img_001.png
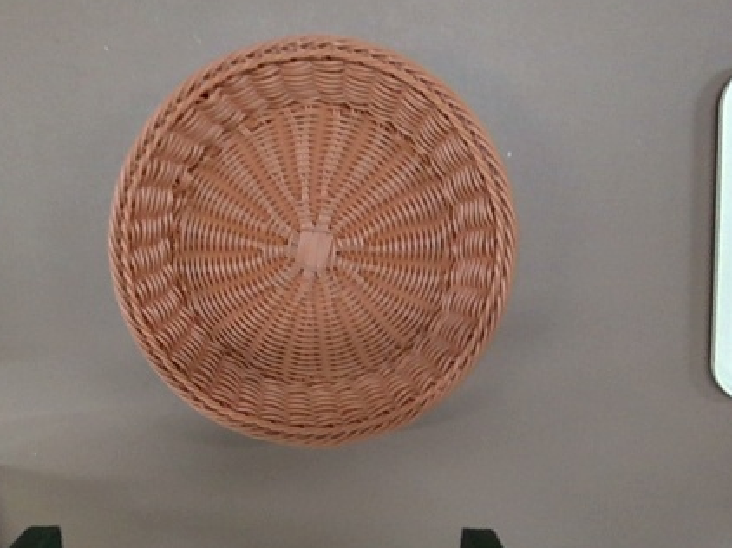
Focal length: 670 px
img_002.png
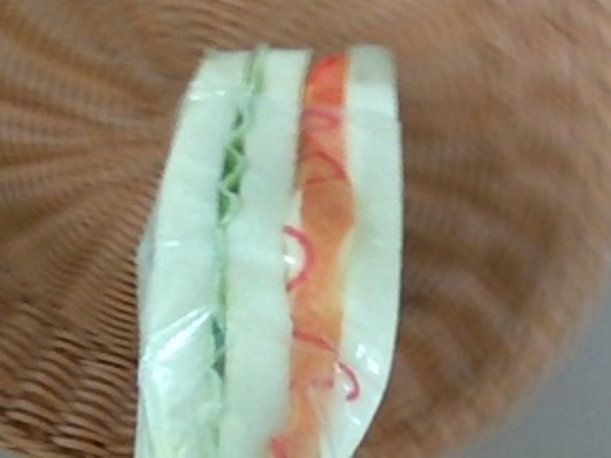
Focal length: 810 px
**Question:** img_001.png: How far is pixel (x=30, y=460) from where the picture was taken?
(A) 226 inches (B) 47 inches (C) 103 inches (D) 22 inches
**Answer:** D

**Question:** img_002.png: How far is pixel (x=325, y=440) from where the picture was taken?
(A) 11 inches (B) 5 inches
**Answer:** B

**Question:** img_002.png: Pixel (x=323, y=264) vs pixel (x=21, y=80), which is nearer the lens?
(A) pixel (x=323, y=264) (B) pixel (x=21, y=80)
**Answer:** A

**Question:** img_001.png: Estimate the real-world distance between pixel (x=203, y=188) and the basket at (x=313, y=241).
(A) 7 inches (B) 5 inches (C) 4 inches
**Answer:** C

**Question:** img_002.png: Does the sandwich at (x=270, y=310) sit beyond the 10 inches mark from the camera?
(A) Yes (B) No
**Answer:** B

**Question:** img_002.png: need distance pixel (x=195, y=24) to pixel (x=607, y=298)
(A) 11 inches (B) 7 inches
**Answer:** B

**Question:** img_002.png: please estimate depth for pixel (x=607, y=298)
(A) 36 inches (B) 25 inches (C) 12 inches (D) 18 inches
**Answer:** C

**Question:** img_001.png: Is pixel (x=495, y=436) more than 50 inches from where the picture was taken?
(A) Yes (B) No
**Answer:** B

